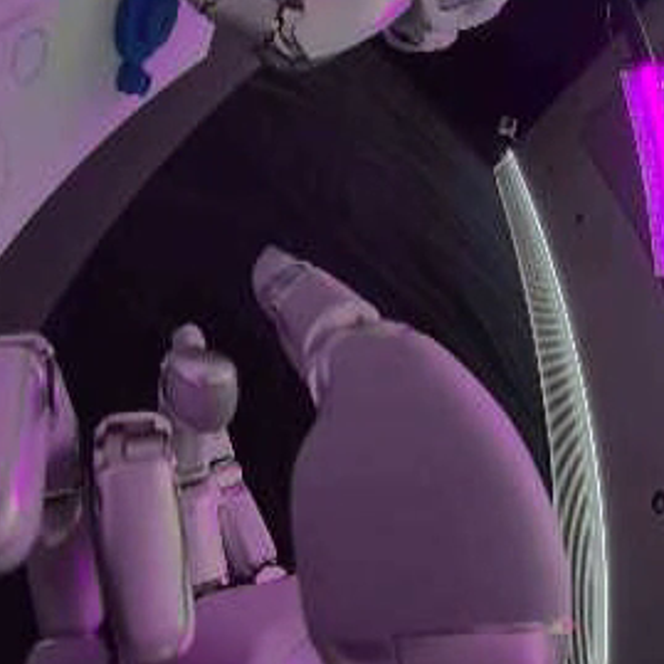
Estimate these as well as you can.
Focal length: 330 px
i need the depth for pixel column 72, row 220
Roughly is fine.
~22 centimeters.
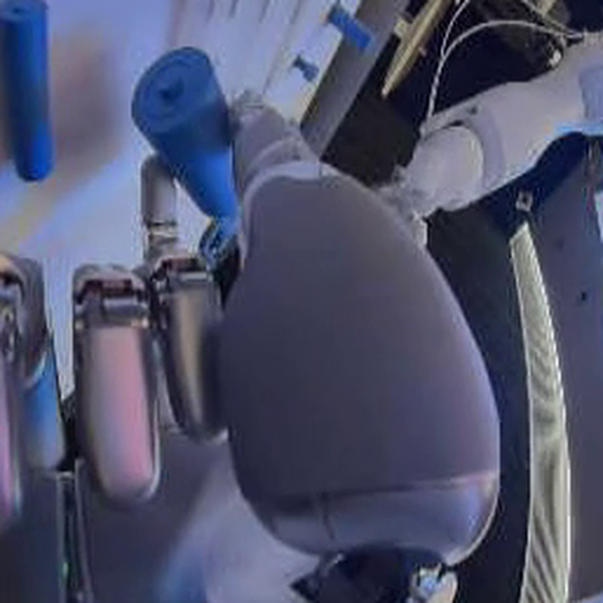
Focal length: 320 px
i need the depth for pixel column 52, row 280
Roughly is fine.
~14 centimeters.
